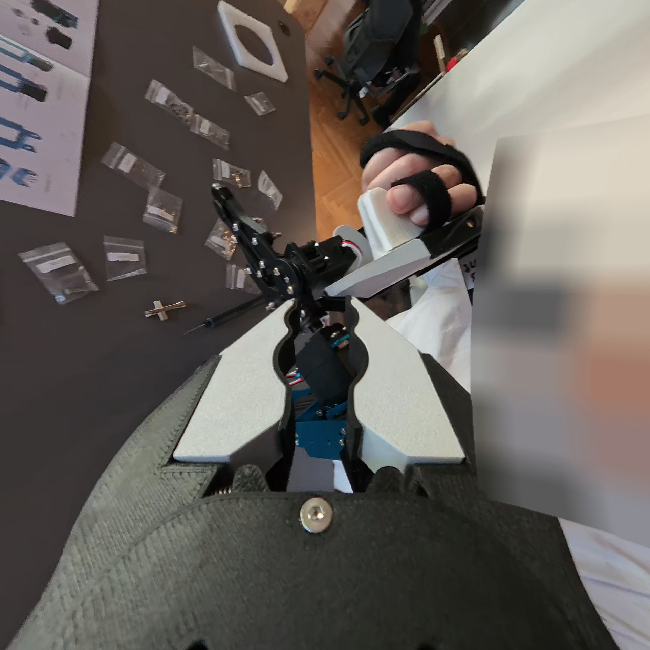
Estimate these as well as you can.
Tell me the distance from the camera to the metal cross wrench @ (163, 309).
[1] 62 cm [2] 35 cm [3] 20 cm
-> 2
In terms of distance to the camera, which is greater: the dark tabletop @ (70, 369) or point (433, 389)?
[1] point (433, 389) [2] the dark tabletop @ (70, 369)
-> 2
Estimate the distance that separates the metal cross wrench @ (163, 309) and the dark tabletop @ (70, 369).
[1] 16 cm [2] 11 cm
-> 2
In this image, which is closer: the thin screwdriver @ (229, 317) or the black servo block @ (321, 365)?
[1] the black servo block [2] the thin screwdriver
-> 1
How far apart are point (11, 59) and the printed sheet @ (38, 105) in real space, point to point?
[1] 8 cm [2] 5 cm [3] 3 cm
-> 2
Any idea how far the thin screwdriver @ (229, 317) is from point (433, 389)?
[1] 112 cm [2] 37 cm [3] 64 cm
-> 2
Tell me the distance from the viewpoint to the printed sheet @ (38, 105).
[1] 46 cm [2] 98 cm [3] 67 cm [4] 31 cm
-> 4
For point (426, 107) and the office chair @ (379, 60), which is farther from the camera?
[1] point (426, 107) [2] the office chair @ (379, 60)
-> 1
